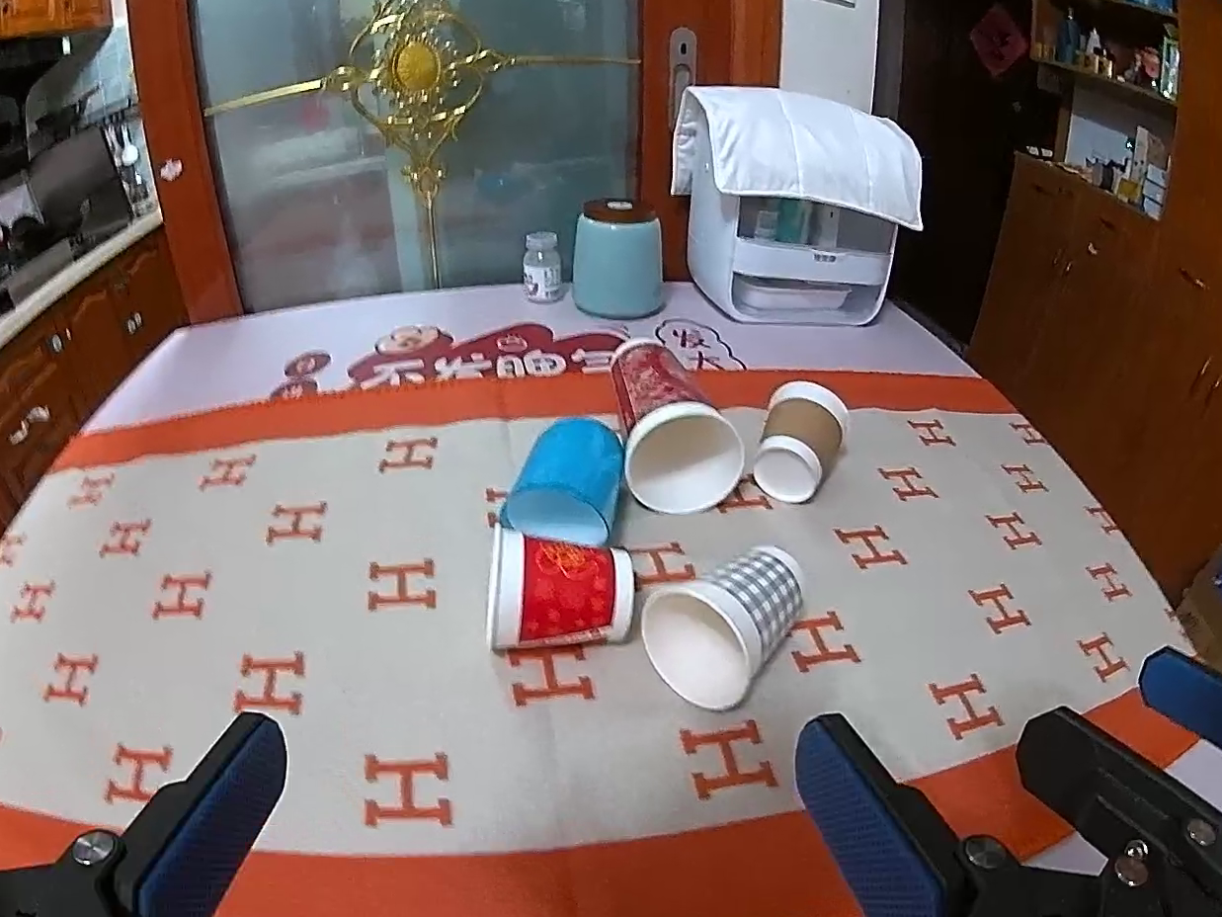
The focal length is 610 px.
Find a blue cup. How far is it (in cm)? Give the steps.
Location: (567, 483)
Endpoints: (519, 470), (623, 487)
Size in pixels = sqrt((623 - 519)^2 + (487 - 470)^2) = 105 px
Actual size: about 7.1 cm
Distance from the camera = focal length * actual size / size in pixels = 610 * 7.1 / 105 = 41.2 cm
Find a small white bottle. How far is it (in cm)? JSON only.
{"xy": [541, 267], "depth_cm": 71.6}
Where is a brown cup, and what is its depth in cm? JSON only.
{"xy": [799, 442], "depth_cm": 41.9}
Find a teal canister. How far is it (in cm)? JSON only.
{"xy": [618, 257], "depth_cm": 64.4}
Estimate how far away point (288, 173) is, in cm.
69.0
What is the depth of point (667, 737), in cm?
31.8
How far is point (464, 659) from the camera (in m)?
0.360
